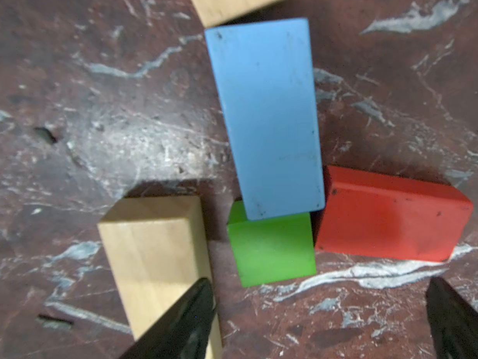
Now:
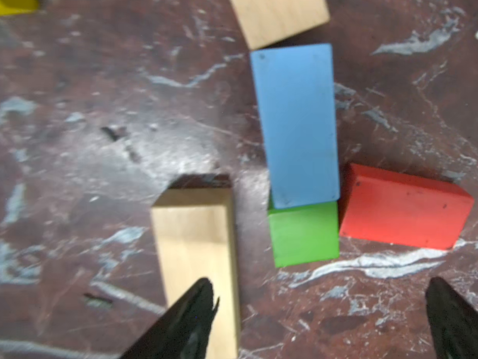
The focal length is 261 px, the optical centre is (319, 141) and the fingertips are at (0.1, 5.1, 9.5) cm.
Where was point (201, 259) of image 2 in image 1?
[164, 278]
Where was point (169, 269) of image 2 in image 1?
[128, 291]
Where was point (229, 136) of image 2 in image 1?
[192, 135]
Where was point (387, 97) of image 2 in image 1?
[381, 85]
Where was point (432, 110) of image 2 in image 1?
[435, 100]
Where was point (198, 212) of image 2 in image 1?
[154, 227]
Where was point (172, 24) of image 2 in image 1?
out of view
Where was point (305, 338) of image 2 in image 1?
[294, 352]
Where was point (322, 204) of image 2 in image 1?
[304, 213]
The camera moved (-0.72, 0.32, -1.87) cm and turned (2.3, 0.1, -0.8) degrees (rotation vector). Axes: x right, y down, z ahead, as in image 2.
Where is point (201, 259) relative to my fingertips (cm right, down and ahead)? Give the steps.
Match in image 1: (164, 278)
Lens distortion: small
With the camera's turn undone = (164, 278) rotated by (-2.3, -0.1, 0.8) degrees = (158, 290)
Shift in x = 158 − 201 = -43 px
Pixels from centre = 158 − 319 = -161 px
Depth = (focal length × move right − pixels from centre × move ahead) / shift = (261 × (-0.72) − (-161) × (-1.87)) / (-43) = (-187.92 − 301.07) / (-43) = -488.99 / (-43) = 11.4 cm
Right of the camera ≈ -5.1 cm
Down from the camera ≈ 4.8 cm
Offset = (right, down, depth) − fingertips = (-5.1, 4.8, 11.4) − (0.1, 5.1, 9.5) = (-5.2, -0.3, 1.9) cm
Would closing now pinch that exact spot? no
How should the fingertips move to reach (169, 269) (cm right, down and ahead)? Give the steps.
Match in image 1: (128, 291)
Lens distortion: small
With the camera's turn undone = (128, 291) rotated by (-2.3, -0.1, 0.8) degrees = (120, 303)
Shift in x = 120 − 169 = -49 px
Pixels from centre = 120 − 319 = -199 px
Depth = (focal length × move right − pixels from centre × move ahead) / shift = (261 × (-0.72) − (-199) × (-1.87)) / (-49) = (-187.92 − 372.13) / (-49) = -560.05 / (-49) = 11.4 cm
Right of the camera ≈ -6.5 cm
Down from the camera ≈ 5.2 cm
Offset = (right, down, depth) − fingertips = (-6.5, 5.2, 11.4) − (0.1, 5.1, 9.5) = (-6.6, 0.1, 1.9) cm
Would closing now pinch that exact spot? no
